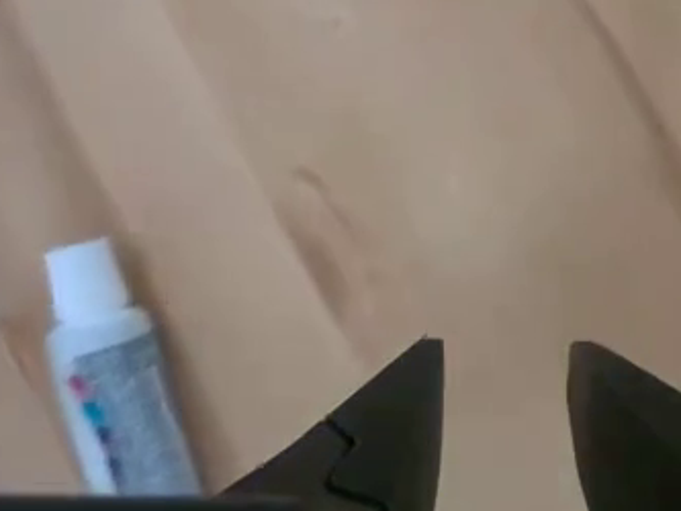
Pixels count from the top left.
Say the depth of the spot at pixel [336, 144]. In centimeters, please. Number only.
16.8

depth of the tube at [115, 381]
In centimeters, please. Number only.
17.7

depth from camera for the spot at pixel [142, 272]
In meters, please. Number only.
0.191

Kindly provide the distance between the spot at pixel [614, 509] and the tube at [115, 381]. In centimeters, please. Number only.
13.3

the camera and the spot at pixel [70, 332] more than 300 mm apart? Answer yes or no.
no

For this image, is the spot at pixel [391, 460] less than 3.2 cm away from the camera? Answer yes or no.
no

